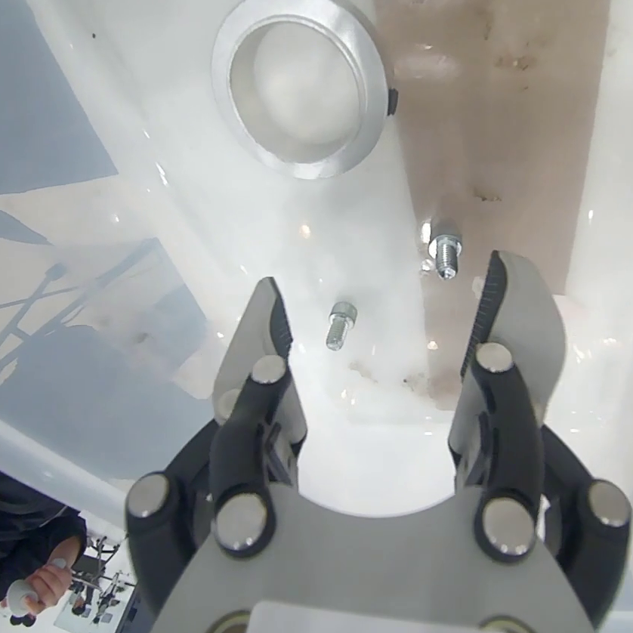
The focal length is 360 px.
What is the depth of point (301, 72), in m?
0.10
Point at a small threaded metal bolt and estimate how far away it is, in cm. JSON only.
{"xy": [344, 315], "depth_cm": 17.0}
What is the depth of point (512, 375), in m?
0.08
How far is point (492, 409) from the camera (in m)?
0.08
